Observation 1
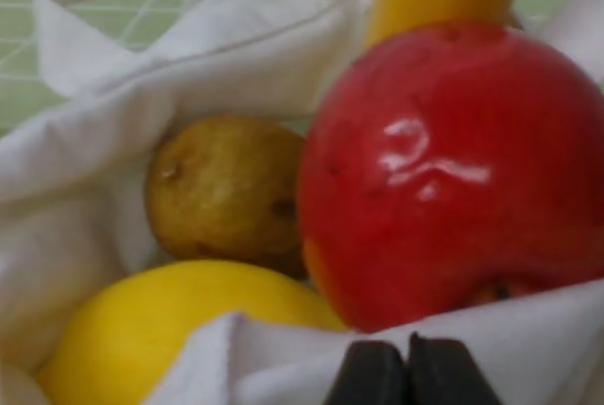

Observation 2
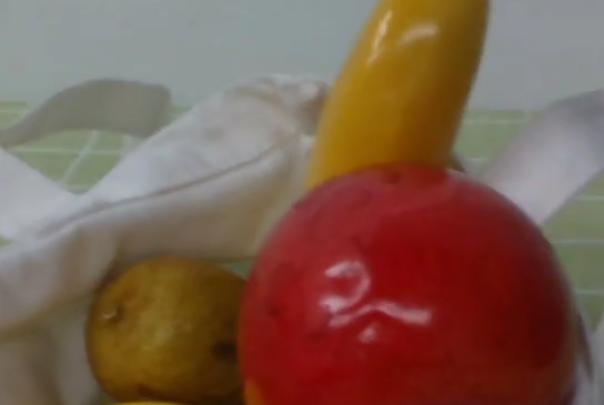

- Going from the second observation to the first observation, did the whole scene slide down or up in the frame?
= up
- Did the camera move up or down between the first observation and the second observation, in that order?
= up
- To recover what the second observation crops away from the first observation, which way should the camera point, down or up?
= down
